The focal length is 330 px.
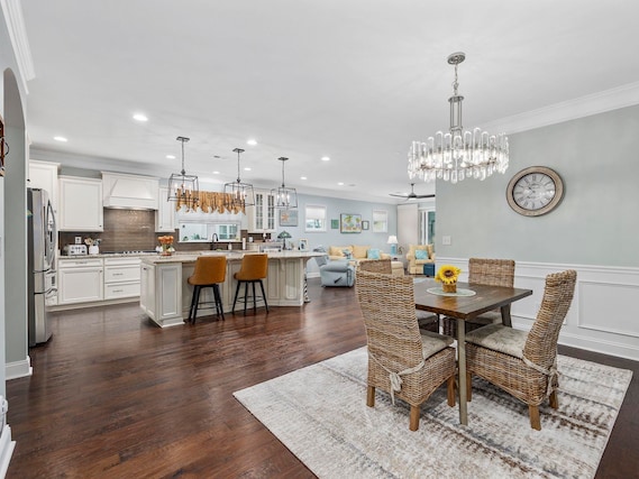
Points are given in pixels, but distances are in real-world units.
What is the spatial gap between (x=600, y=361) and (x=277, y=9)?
399 cm

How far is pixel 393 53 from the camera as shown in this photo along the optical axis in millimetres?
2489

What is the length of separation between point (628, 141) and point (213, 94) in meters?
4.06

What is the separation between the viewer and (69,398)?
99.7 inches

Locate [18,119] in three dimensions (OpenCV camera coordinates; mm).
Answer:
(-2417, -968, 2772)

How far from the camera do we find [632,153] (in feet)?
9.92

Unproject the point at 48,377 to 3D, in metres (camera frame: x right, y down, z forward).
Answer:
(-2.29, 1.17, 2.91)

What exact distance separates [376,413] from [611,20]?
9.87 ft

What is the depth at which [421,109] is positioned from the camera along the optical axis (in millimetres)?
3568

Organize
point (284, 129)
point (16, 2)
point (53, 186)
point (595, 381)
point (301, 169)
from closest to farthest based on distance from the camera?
1. point (16, 2)
2. point (595, 381)
3. point (284, 129)
4. point (53, 186)
5. point (301, 169)

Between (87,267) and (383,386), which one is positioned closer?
(383,386)

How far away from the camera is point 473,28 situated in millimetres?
2162

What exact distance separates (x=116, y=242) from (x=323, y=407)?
227 inches

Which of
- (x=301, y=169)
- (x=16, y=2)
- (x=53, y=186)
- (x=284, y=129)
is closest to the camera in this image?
(x=16, y=2)

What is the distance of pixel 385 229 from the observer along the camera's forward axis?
11.6 metres

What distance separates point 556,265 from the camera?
351cm

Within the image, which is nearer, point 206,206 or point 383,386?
point 383,386

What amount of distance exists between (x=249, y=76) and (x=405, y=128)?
2162 millimetres

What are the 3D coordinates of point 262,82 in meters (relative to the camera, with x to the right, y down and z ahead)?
(-0.52, -1.43, 3.03)

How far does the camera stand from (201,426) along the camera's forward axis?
2.14 metres

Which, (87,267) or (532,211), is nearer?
(532,211)

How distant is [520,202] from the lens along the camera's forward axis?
3.75 m

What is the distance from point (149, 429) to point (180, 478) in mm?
569
